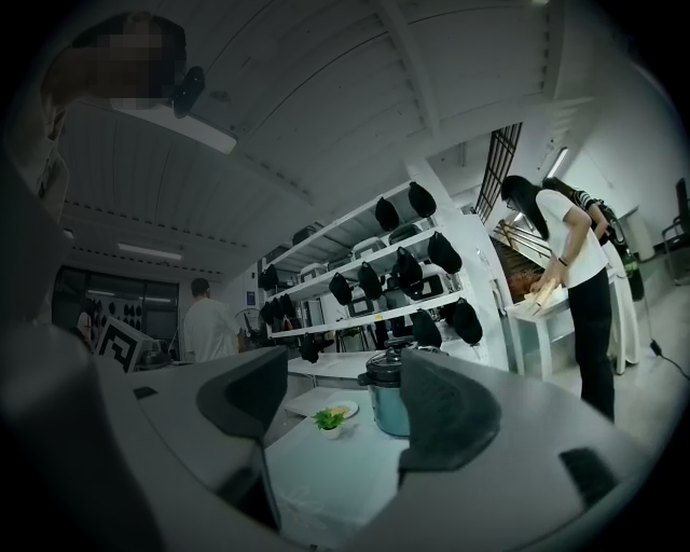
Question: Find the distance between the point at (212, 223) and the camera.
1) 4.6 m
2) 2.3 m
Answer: 2)

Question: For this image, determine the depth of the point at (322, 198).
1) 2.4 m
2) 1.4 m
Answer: 1)

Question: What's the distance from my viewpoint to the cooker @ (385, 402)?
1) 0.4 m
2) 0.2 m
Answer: 1)

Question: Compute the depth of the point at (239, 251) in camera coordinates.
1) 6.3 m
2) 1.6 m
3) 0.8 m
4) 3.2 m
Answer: 4)

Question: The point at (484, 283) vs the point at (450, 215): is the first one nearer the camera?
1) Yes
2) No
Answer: 1)

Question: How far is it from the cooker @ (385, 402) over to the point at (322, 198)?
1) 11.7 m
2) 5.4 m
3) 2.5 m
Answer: 3)

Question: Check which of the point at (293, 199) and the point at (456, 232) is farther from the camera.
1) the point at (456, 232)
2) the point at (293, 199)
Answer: 2)

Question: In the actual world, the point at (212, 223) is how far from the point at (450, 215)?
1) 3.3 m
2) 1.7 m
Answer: 1)

